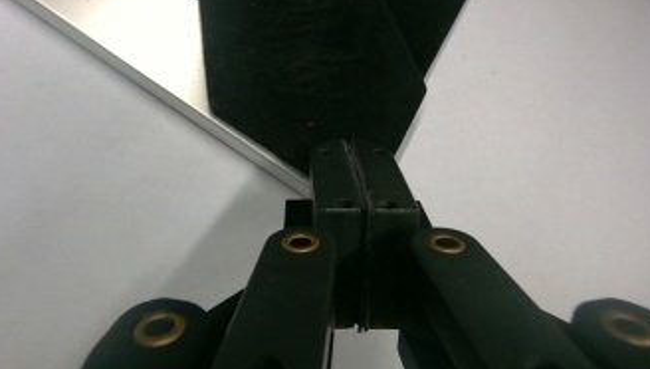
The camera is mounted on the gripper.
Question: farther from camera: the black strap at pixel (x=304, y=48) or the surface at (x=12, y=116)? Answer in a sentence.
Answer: Out of the black strap at pixel (x=304, y=48) and the surface at (x=12, y=116), the one further from the camera is the black strap at pixel (x=304, y=48).

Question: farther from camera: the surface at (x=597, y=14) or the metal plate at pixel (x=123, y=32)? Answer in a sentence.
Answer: Out of the surface at (x=597, y=14) and the metal plate at pixel (x=123, y=32), the one further from the camera is the surface at (x=597, y=14).

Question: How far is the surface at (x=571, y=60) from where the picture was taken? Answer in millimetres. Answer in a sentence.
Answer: From the lens, the surface at (x=571, y=60) is about 185 mm away.

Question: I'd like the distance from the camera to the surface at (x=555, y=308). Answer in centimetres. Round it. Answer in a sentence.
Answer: Along the camera's viewing axis, the surface at (x=555, y=308) is 13 cm out.

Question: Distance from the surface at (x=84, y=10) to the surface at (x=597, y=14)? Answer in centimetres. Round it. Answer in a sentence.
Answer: The distance of the surface at (x=597, y=14) from the surface at (x=84, y=10) is about 22 cm.

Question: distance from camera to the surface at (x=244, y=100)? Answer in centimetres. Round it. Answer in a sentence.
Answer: The distance from the camera to the surface at (x=244, y=100) is 11 cm.

